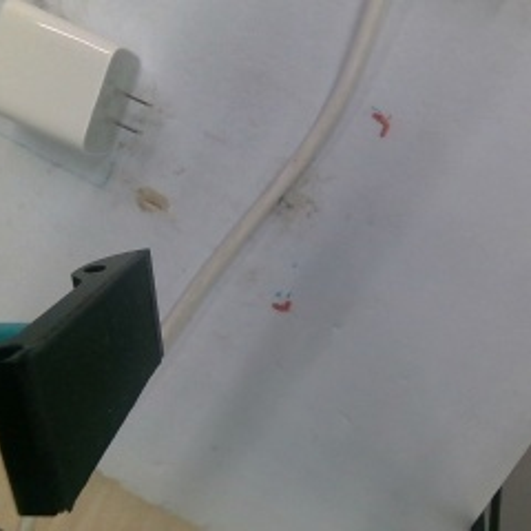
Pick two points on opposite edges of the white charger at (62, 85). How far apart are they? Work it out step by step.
Actual span ≈ 4.4 cm
Edge pixels: (42, 131), (87, 32)
Span in pixels = √((87 − 42)² + (131 − 32)²) = 109 px
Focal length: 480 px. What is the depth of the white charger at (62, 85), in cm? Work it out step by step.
Distance from the camera = focal length × actual span / span in pixels = 480 × 4.4 / 109 = 19.4 cm
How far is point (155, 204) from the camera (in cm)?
22.7
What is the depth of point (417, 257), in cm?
22.5
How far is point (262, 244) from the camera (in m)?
0.227
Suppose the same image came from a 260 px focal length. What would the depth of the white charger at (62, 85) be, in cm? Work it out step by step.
Distance from the camera = focal length × actual span / span in pixels = 260 × 4.4 / 109 = 10.5 cm
